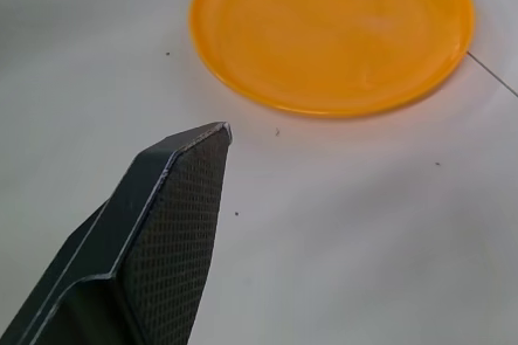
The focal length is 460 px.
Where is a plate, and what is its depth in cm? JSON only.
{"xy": [331, 16], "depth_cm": 34.9}
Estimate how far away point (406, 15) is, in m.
0.348
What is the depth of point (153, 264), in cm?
6.5
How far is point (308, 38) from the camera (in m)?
0.334
